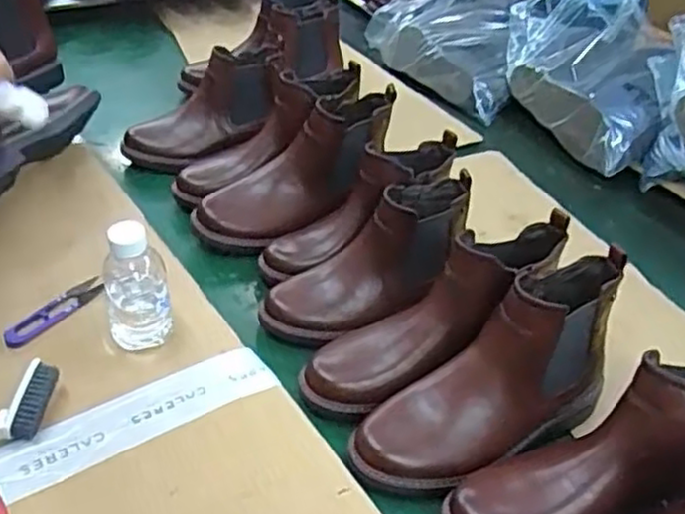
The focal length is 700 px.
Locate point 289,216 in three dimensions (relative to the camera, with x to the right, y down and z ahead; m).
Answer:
(-0.066, -0.050, 0.879)

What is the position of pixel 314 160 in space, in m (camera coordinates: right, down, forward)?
(-0.035, -0.118, 0.862)

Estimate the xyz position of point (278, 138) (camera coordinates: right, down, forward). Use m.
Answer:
(-0.082, -0.153, 0.906)

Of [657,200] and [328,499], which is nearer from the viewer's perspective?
[328,499]

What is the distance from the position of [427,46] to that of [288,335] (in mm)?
703

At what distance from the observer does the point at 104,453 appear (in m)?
0.602

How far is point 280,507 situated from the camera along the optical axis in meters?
0.568

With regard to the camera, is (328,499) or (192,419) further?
(192,419)

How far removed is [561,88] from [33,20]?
2.658 ft

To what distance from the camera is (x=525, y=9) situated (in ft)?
4.029

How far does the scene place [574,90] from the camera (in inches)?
43.47

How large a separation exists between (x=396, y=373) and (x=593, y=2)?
2.885 feet

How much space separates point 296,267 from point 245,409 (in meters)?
0.216

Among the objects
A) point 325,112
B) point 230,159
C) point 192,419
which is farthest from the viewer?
point 230,159

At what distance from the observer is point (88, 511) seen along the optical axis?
21.83 inches

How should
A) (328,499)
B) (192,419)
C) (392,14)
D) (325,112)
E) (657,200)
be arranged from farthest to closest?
(392,14) > (657,200) > (325,112) > (192,419) > (328,499)

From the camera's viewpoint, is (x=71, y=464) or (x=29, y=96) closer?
(x=71, y=464)

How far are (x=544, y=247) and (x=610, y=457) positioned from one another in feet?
0.711

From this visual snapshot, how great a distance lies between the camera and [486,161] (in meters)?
1.085

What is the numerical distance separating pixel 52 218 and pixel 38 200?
0.044 m

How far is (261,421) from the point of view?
0.632 meters

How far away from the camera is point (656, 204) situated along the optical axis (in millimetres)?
1047

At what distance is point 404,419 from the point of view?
2.118ft
